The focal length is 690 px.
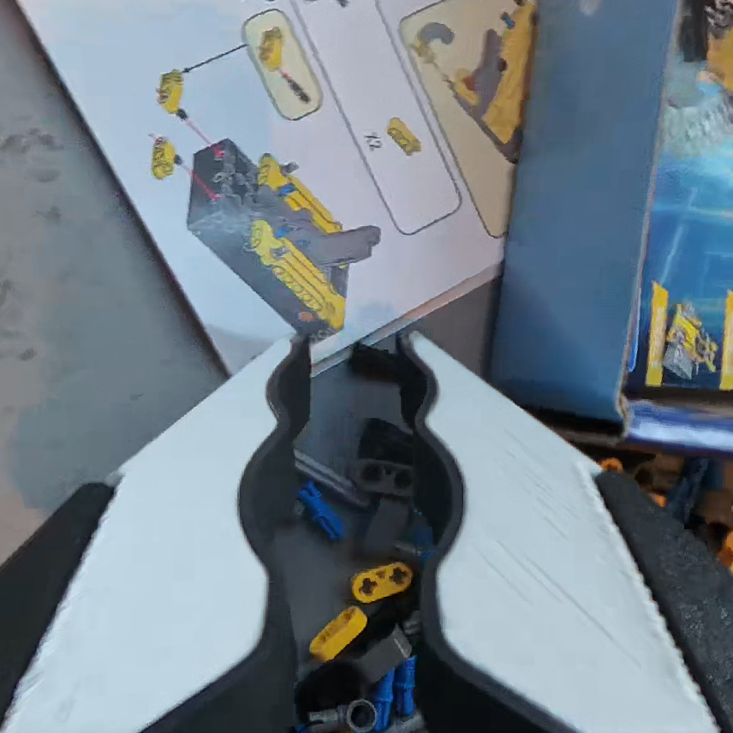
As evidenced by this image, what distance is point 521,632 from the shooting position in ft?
0.237

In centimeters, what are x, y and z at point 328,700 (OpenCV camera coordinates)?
(-0.9, 8.1, 16.1)

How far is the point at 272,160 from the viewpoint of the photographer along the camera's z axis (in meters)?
0.158

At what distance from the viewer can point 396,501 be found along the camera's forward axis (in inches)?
6.42

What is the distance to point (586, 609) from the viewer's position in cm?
7.5

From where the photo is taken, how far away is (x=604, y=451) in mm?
183

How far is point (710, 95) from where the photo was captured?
0.181m

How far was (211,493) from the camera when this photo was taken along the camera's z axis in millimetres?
91

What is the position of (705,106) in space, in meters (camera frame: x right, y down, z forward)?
(0.086, -0.065, 0.181)

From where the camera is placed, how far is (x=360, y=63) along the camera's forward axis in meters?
0.163

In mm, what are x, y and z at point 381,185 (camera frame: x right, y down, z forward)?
(3, -41, 165)

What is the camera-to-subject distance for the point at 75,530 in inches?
3.33
